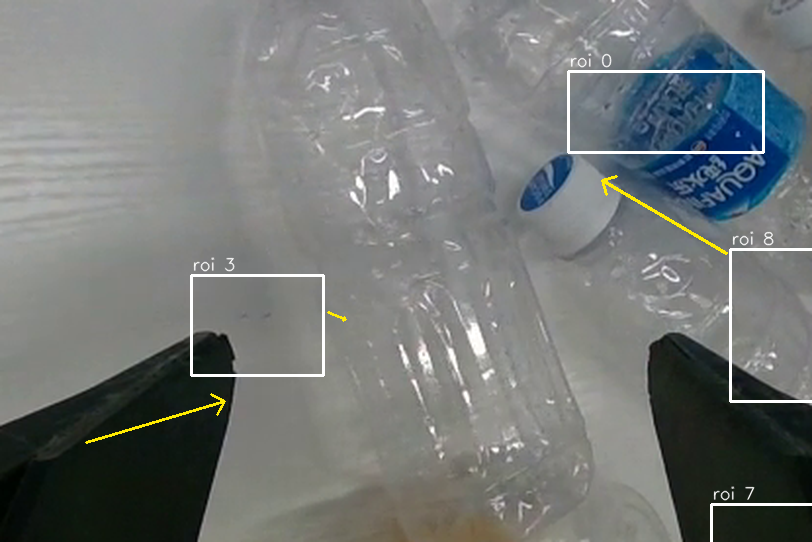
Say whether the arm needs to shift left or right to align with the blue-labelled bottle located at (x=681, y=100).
right
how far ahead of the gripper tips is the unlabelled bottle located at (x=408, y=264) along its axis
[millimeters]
60 mm
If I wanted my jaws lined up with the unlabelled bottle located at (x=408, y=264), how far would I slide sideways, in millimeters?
13 mm to the left
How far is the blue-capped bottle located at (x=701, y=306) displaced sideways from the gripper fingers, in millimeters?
90 mm to the right
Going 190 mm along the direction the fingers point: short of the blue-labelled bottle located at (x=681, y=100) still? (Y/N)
N
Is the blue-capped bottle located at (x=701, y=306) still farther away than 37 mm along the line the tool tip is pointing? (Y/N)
Y
